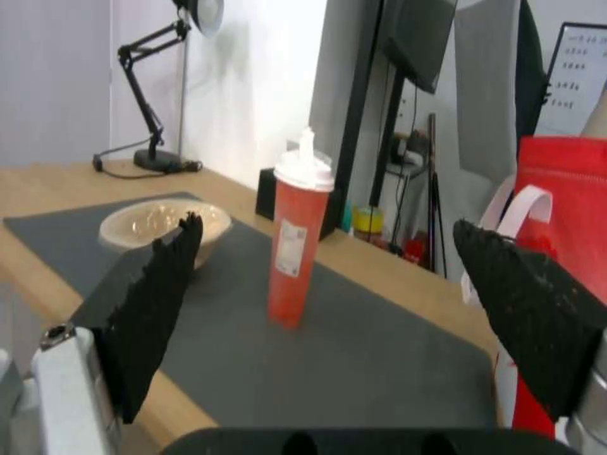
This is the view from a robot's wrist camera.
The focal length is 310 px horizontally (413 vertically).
Give me the depth of the tan oval bowl located at [161, 223]. Measure in centimeters. Digits only.
55.5

Give me the depth of the white lid located at [304, 169]. Measure in centimeters. Digits only.
42.3

Give me the depth of pixel [501, 134]. Measure in centimeters. Digits only.
149.9

Give me the depth of the white-and-red takeout bag located at [563, 208]. Measure in centimeters. Digits only.
26.3

Give me the depth of pixel [525, 92]. Measure in centimeters. Digits only.
144.5

Give me the depth of pixel [372, 334]. Measure in centimeters. Digits only.
51.3

How far apart are pixel [210, 351] and the white-and-red takeout bag located at [563, 208] in real space, point to point in centimeters? Digits only.
39.8

Please compute the straight-line distance between the white lid located at [304, 169] and pixel [323, 92]. Measure in centimeters. Digits only.
58.4

